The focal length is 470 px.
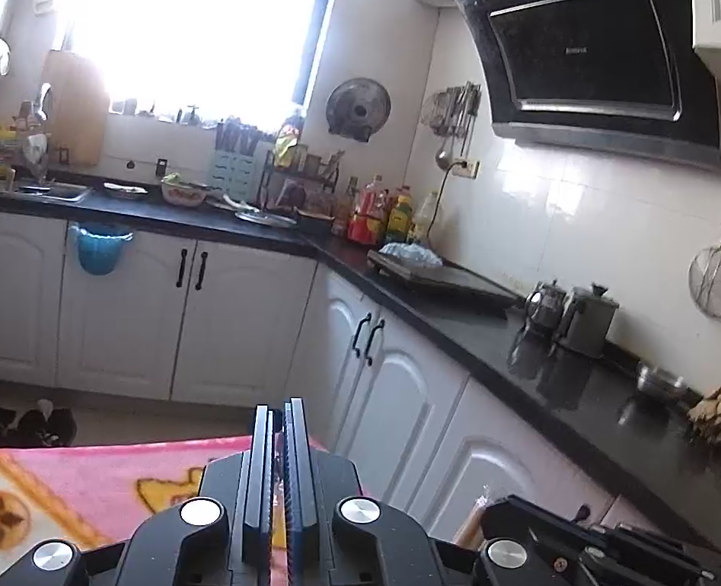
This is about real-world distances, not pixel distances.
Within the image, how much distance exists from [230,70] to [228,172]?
482 mm

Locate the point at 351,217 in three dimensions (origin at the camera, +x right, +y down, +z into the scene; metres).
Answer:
(-0.033, -0.310, 1.918)

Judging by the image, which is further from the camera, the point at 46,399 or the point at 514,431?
the point at 46,399

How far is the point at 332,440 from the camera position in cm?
132.1

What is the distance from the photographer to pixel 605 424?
2.192 feet

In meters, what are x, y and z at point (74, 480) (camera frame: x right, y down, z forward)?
(-0.331, 0.226, 0.450)

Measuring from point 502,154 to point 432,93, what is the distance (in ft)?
2.02

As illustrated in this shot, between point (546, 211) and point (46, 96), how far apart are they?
1723 millimetres

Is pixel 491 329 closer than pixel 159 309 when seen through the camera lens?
Yes

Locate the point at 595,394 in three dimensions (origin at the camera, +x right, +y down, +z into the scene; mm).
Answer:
(460, 185, 808)

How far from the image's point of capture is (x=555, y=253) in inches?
55.07

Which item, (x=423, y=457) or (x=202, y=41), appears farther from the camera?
(x=202, y=41)

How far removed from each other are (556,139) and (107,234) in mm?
1414

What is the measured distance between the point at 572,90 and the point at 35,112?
5.495 feet

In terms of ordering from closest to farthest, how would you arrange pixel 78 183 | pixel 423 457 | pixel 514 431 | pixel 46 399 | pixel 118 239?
pixel 514 431, pixel 423 457, pixel 118 239, pixel 46 399, pixel 78 183

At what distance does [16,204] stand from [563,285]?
1668mm

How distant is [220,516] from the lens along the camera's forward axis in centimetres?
7.1

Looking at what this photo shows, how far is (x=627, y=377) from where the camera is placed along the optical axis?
1016 millimetres

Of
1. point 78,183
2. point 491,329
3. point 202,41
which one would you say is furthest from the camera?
point 202,41

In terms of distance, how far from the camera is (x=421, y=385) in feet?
3.31

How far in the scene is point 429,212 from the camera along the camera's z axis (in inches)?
72.71

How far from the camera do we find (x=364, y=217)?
5.920ft

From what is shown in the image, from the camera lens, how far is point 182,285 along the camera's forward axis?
1.40 meters
